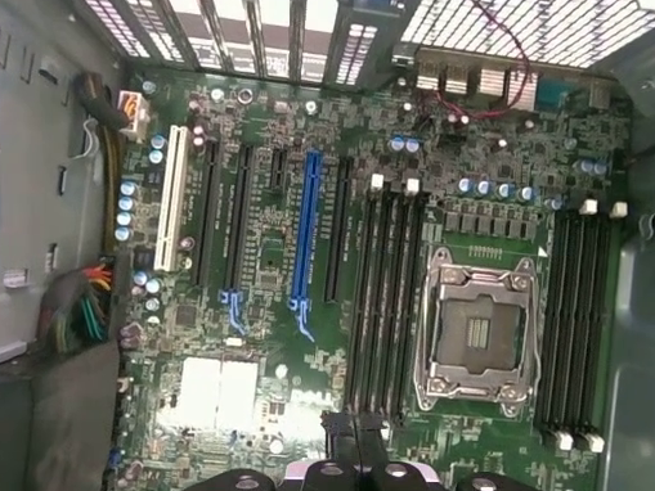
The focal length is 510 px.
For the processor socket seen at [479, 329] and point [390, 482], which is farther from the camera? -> The processor socket seen at [479, 329].
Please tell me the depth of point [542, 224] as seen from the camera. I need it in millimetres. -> 327 mm.
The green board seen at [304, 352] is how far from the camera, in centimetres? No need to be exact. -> 31 cm.
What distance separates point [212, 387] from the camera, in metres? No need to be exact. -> 0.31 m.
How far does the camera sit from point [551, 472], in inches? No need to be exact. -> 13 in.
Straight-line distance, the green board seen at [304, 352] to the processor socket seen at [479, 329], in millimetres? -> 111 mm.
